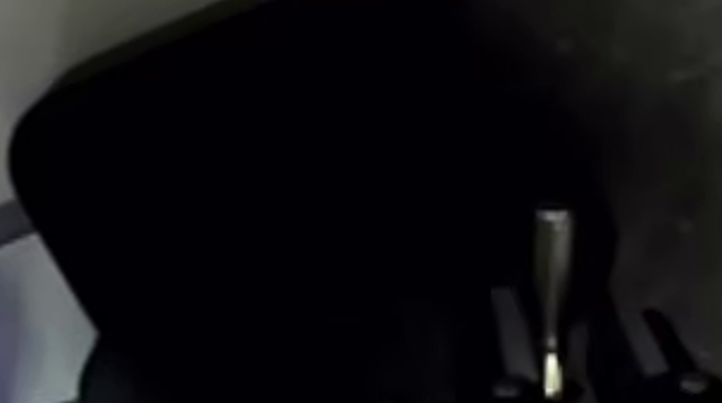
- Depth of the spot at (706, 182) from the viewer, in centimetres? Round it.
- about 17 cm
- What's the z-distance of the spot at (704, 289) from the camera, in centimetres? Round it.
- about 18 cm
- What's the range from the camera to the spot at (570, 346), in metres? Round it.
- about 0.17 m
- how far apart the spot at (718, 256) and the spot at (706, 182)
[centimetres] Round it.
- about 2 cm
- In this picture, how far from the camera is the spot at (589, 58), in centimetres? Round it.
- about 16 cm
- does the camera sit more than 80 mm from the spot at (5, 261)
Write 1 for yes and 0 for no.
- 1
